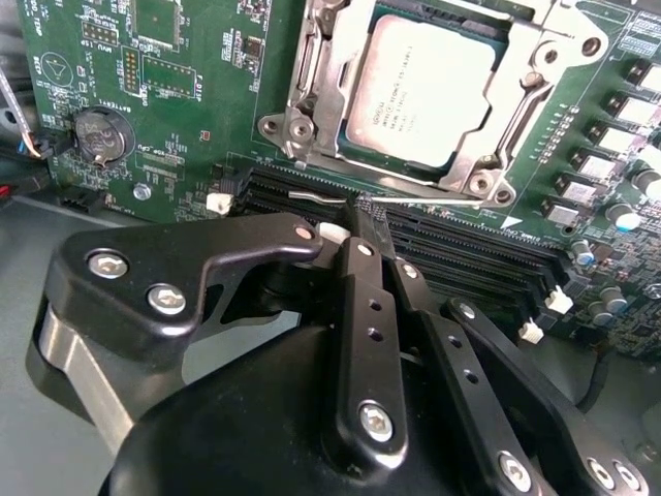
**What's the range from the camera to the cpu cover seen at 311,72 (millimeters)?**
136

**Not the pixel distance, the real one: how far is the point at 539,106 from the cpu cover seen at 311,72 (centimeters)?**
7.6

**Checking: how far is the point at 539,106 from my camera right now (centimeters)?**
13.3

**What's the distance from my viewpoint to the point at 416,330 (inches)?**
4.0

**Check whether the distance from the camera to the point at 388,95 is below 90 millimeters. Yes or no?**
no

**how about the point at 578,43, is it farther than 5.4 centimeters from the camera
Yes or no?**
yes

